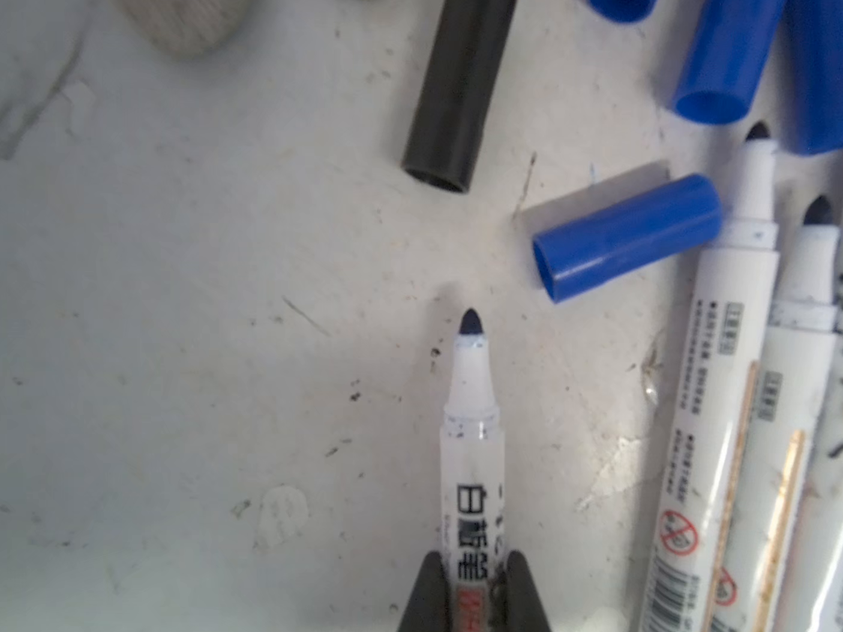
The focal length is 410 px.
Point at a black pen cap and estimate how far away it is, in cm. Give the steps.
Pixel: (459, 86)
Opposite edges: (424, 76), (492, 94)
Apparent span = sqrt((492 - 424)**2 + (94 - 76)**2) = 70 px
Actual span ~ 1.3 cm
Distance = focal length * actual span / apparent span = 410 * 1.3 / 70 = 7.6 cm
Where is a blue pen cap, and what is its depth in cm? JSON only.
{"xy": [629, 236], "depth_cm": 7.8}
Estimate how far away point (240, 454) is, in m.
0.096
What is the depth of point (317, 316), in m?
0.090
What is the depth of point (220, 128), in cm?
8.4
